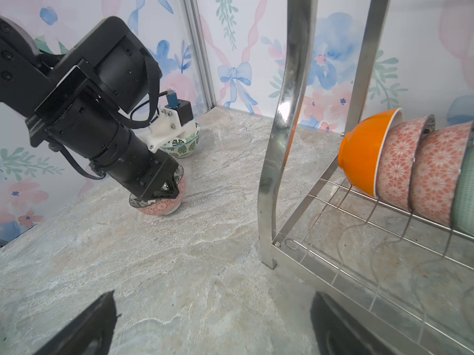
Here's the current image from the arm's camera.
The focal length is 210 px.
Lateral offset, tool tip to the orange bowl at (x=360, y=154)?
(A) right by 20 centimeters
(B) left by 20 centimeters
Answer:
A
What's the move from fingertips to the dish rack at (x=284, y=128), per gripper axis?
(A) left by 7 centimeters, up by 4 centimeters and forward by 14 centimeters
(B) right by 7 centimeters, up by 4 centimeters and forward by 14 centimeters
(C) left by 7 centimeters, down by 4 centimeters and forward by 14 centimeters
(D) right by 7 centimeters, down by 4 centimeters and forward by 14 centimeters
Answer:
B
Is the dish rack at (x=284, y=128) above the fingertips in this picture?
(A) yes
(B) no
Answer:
A
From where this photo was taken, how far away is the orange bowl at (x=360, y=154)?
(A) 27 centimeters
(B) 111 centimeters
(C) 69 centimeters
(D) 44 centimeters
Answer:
A
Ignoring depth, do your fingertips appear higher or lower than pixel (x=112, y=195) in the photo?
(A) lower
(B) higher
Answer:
A
